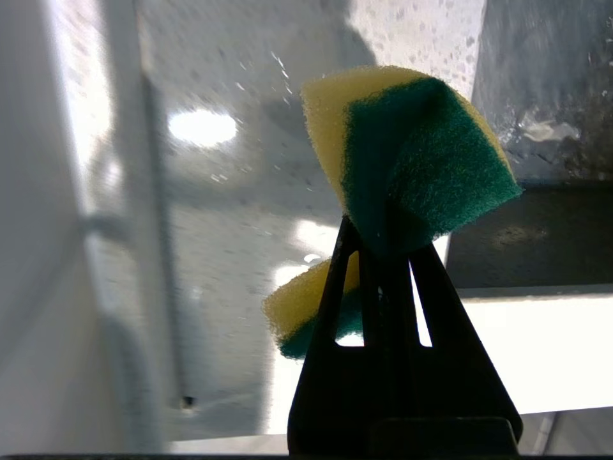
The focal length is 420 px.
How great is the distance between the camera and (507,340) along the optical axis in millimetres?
260

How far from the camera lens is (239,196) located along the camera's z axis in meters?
0.215

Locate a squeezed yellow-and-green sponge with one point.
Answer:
[405,159]

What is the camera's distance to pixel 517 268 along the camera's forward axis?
11.25 inches

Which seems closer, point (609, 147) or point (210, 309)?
point (210, 309)

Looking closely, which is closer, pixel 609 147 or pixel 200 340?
pixel 200 340

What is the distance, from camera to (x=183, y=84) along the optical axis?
194 mm

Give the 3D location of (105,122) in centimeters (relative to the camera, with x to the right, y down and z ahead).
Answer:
(-7.3, -3.9, 15.6)

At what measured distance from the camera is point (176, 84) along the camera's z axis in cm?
19.4

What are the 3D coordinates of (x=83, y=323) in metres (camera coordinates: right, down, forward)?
(-0.087, 0.037, 0.167)

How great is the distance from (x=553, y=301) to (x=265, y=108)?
0.702 ft

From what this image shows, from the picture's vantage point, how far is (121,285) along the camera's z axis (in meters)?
0.179

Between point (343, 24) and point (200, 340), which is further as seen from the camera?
point (200, 340)

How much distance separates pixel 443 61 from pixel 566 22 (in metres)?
0.321

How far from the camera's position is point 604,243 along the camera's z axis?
1.095 ft

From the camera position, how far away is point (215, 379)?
0.258m

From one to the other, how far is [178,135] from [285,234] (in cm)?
7.2
